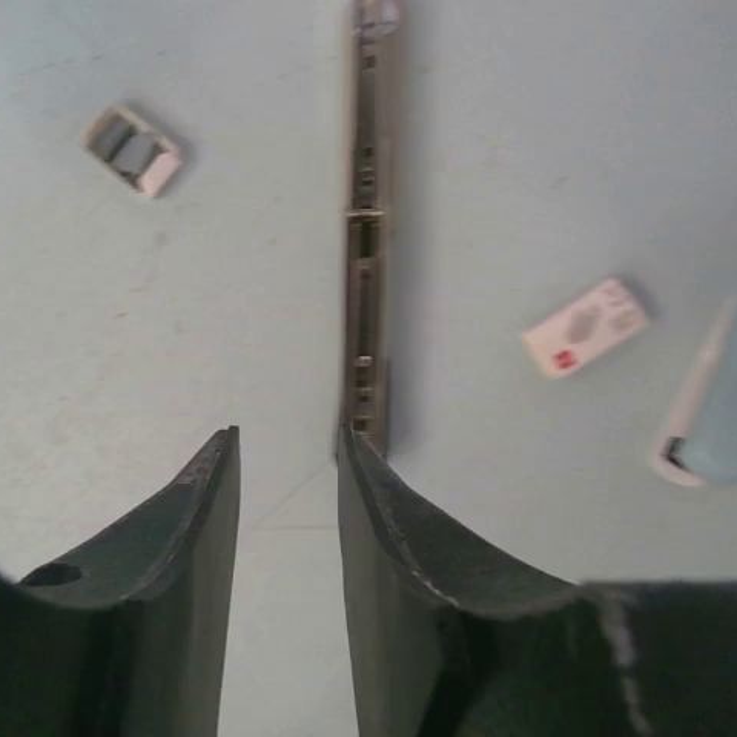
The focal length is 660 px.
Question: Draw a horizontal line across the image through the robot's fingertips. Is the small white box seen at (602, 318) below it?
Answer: No.

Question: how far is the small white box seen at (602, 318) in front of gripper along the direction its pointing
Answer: For the fingertips to be even with the small white box seen at (602, 318), the arm must advance 0.151 meters.

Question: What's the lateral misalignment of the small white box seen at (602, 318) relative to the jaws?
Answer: Compared with the fingertips, the small white box seen at (602, 318) sits off to the side by 0.160 meters right.

